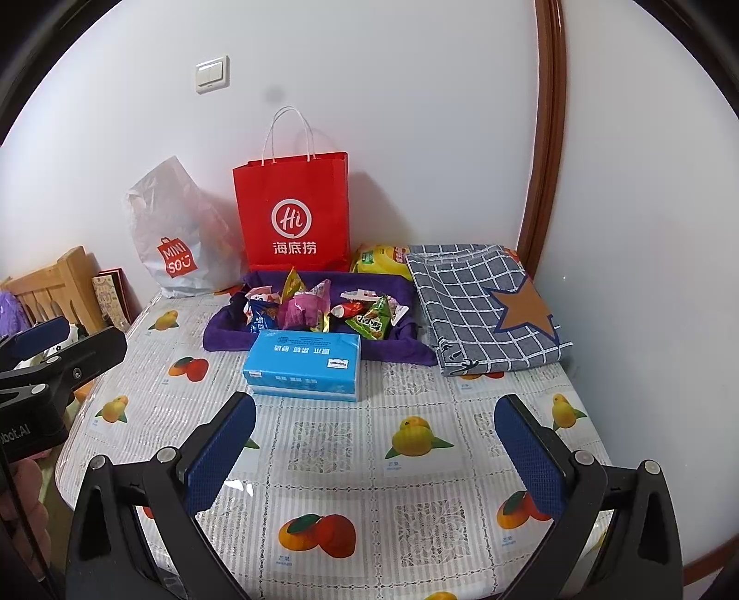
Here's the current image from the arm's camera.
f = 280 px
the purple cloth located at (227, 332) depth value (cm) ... 43
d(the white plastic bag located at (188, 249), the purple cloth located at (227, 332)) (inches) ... 9
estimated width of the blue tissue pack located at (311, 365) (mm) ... 93
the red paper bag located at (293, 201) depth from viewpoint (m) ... 0.50
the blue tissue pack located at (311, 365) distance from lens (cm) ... 36
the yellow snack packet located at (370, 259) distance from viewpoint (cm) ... 62
